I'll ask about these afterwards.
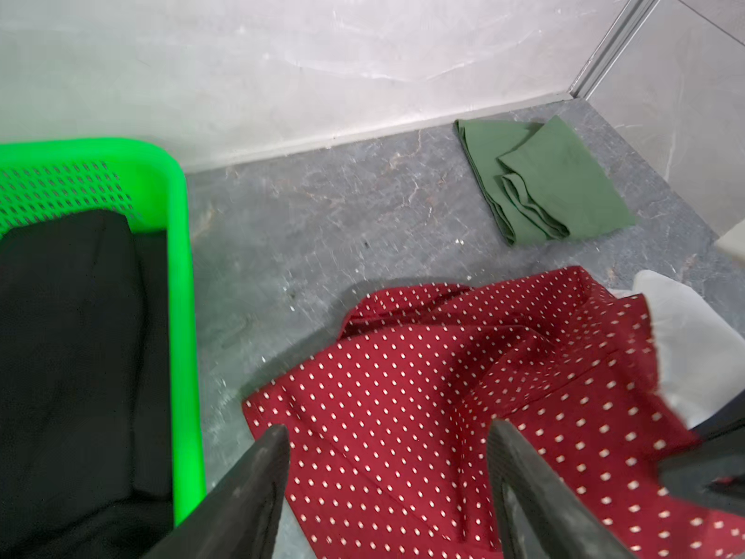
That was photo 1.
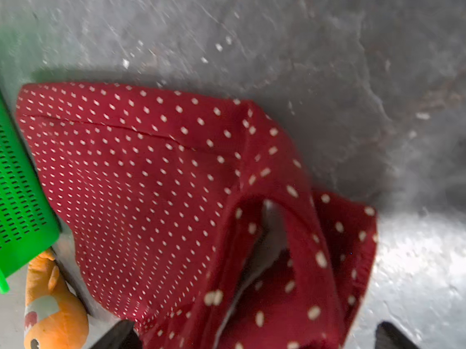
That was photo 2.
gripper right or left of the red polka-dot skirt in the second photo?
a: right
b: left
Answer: a
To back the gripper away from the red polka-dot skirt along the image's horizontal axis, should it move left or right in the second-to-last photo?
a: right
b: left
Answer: b
